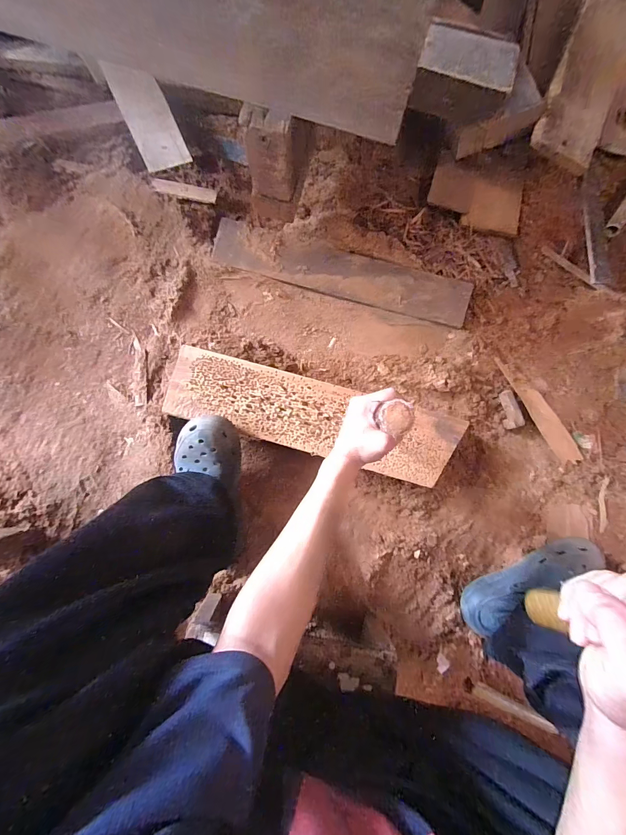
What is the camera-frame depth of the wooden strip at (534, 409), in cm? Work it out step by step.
Edge pixels: (497, 356), (568, 463)
Actual span across the view ≈ 24.4 cm
Apparent span = √((568 − 497)² + (463 − 356)²) = 128 px
Focal length ≈ 350 px
Depth = focal length × actual span ÷ apparent span = 350 × 24.4 ÷ 128 = 66.7 cm
